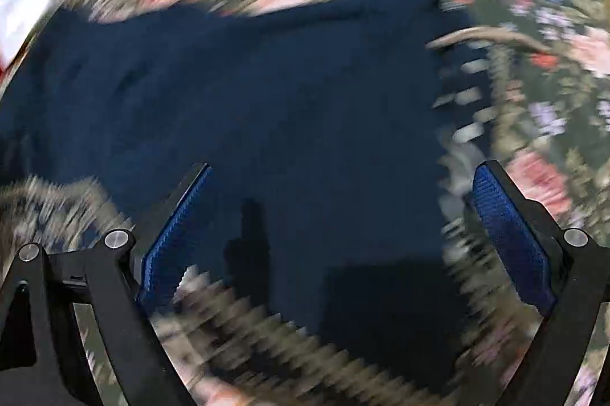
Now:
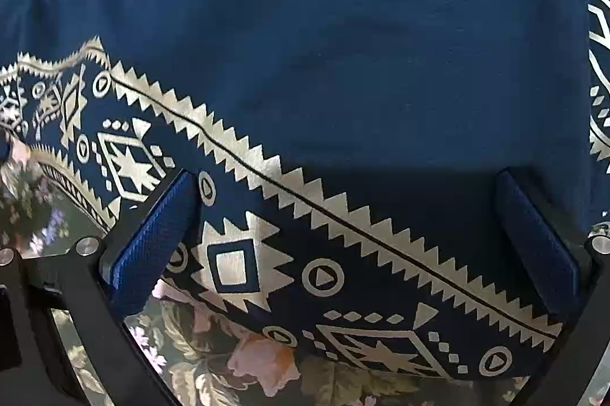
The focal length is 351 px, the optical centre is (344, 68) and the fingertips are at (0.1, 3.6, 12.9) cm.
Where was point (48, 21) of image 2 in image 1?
[43, 150]
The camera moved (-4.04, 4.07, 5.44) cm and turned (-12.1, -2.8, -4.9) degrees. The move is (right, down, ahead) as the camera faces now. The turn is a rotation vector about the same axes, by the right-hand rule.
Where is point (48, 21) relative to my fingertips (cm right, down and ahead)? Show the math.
Match in image 1: (43, 150)
Lens distortion: too large to triangulate
Depth ≈ 17.5 cm
Right of the camera ≈ -20.4 cm
Down from the camera ≈ -3.2 cm
Offset = (right, down, depth) - fingertips = (-20.4, -3.2, 17.5) - (0.1, 3.6, 12.9) = (-20.5, -6.8, 4.6) cm
If I closed now, would that point be between the fingertips? no
